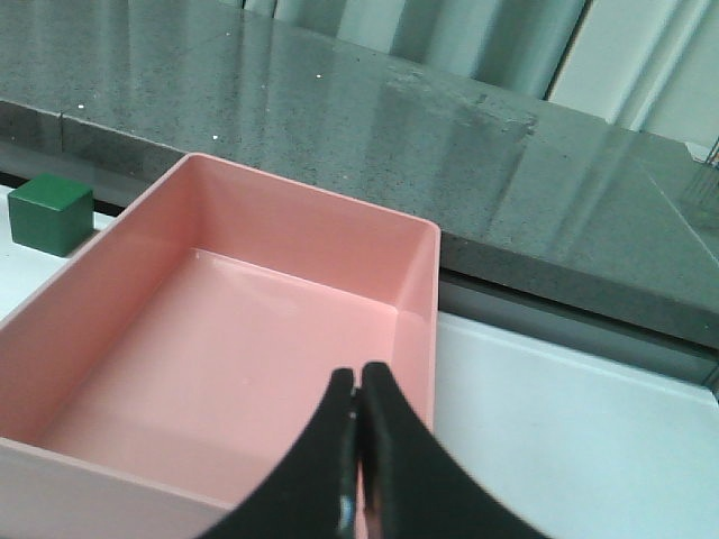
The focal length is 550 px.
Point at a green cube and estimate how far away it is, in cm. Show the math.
Pixel: (51, 208)
Opposite edges: (50, 174), (50, 253)
Size in pixels = 253 − 174 = 79 px
True size ≈ 7.3 cm
Distance from the camera = focal length × true size / size in pixels = 550 × 7.3 / 79 = 50.8 cm
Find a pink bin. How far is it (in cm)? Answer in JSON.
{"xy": [169, 364], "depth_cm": 42.4}
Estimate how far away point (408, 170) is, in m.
0.625
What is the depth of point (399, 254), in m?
0.526
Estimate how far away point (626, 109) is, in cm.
106.8
